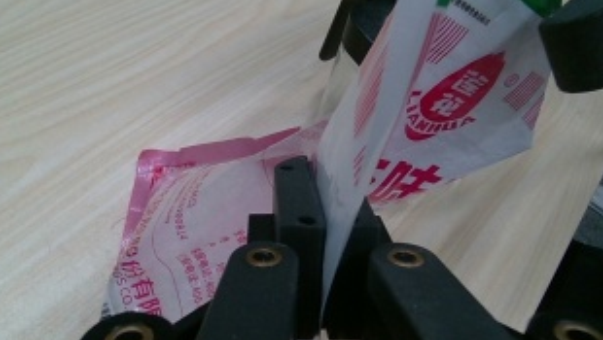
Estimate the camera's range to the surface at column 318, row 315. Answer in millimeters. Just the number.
82
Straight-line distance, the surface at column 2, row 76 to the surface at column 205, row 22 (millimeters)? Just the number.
133
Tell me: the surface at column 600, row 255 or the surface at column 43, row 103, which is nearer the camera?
surface at column 43, row 103
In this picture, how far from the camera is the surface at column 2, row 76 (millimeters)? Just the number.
238
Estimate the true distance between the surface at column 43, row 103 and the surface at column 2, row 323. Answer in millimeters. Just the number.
124
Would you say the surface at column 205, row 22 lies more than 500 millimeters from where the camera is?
no
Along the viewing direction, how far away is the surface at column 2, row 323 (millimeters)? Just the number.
163
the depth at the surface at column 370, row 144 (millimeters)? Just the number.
78
